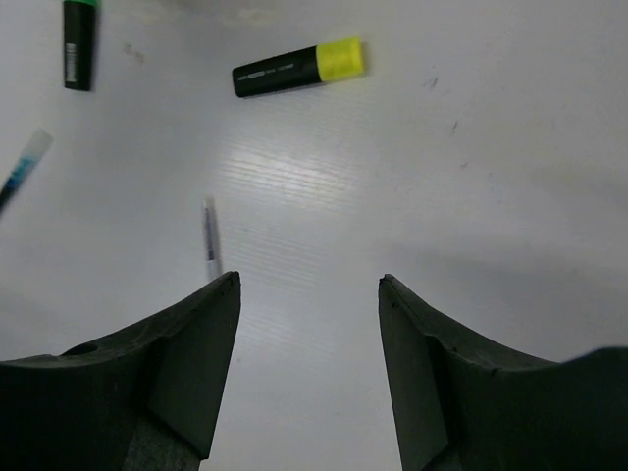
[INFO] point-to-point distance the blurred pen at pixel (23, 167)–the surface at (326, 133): 30.7 centimetres
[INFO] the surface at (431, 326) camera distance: 9.2 centimetres
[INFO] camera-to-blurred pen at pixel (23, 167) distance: 37.6 centimetres
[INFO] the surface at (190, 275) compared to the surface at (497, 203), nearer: the surface at (497, 203)
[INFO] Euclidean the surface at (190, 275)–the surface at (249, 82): 17.5 centimetres
